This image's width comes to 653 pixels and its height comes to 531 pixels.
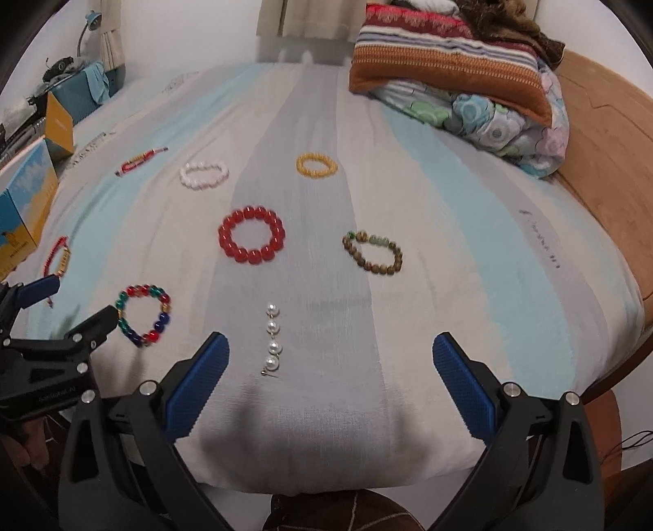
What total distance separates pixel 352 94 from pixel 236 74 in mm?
497

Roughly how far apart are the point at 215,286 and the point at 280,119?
440 millimetres

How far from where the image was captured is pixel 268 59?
87.1cm

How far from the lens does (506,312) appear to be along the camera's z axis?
23.9 cm

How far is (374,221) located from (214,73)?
1.04 metres

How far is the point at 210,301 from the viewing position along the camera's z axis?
0.20m

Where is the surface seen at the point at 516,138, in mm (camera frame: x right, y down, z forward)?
(546, -382, 530)

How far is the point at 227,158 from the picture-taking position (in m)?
0.34

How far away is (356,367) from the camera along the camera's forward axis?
19.0cm

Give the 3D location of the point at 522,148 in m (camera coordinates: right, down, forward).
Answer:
(0.577, -0.359, 0.547)

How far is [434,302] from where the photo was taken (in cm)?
23.7

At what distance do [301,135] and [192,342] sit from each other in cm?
40.8

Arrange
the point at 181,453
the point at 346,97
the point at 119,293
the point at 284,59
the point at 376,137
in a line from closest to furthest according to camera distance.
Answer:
the point at 181,453 < the point at 119,293 < the point at 376,137 < the point at 346,97 < the point at 284,59

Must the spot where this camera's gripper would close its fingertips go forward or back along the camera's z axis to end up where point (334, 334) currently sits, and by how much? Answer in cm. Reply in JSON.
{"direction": "forward", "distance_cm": 7.6}

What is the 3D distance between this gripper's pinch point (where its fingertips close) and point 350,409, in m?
0.08

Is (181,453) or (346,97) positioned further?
(346,97)

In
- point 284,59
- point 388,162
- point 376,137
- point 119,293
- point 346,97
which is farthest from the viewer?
point 284,59

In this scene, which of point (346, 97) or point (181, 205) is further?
point (346, 97)

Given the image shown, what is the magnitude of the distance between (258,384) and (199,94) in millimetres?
882

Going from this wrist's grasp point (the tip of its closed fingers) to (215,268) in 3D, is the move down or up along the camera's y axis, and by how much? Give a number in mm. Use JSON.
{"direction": "up", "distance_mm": 35}

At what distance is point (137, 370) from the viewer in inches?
5.87

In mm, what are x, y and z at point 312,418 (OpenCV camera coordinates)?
(-16, 113, 162)

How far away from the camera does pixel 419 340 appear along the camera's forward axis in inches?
8.28

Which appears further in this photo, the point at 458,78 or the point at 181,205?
the point at 458,78

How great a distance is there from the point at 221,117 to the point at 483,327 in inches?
25.07

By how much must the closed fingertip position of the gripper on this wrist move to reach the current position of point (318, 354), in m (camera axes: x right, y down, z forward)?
(-0.014, 0.035, 0.064)

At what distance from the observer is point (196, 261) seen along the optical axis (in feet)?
0.73
